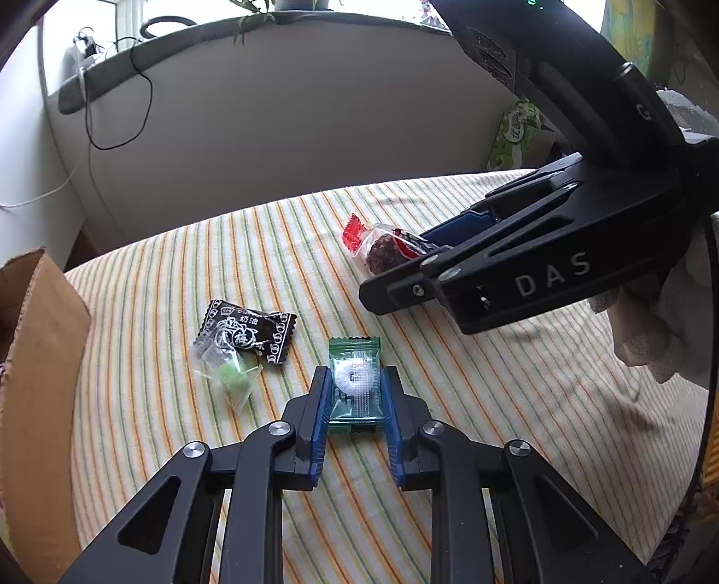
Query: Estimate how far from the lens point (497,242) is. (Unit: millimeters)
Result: Approx. 70 mm
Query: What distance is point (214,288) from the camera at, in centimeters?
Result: Approx. 15.5 cm
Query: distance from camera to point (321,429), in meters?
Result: Approx. 0.081 m
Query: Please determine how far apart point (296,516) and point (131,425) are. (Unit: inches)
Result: Approx. 3.7 in
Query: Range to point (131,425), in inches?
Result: Approx. 3.8 in
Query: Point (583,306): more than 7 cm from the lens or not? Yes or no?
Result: Yes
